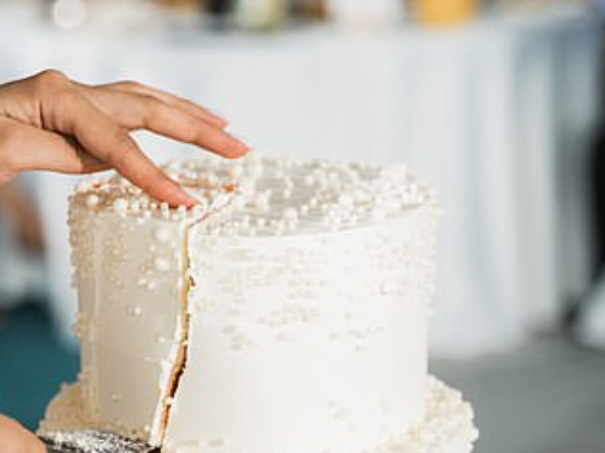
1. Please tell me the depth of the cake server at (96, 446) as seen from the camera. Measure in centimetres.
134.0 cm
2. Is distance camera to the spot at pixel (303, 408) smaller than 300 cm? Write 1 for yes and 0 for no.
1
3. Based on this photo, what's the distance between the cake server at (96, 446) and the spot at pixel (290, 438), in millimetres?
120 mm
